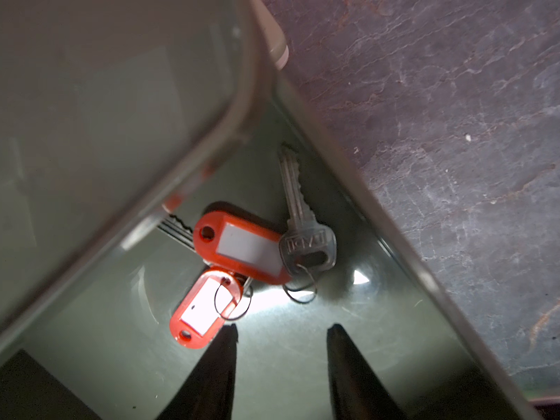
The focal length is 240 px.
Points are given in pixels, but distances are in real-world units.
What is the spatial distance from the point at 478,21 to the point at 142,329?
0.336m

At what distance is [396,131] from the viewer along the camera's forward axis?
0.230 meters

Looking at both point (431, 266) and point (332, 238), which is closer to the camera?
point (332, 238)

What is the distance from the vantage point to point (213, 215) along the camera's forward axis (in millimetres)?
105

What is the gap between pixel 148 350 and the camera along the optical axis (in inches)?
5.07

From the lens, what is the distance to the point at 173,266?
0.378 feet

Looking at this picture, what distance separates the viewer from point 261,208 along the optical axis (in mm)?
105

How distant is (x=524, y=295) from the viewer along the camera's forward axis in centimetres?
24.8

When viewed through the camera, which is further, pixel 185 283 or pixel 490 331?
pixel 490 331

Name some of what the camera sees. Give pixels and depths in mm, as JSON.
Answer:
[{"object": "keys", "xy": [241, 247], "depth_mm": 105}, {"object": "glossy red plastic tag", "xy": [202, 312], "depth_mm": 116}]

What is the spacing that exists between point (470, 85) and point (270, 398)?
28.3cm

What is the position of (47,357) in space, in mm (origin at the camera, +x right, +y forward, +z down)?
(-132, 134, 78)

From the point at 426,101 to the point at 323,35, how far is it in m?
0.113

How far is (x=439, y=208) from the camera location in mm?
240

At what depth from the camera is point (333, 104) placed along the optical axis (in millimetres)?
231

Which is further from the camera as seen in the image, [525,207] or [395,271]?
[525,207]

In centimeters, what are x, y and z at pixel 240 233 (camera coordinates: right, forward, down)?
(-1.7, 10.4, 1.0)

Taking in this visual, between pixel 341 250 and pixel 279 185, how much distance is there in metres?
0.039
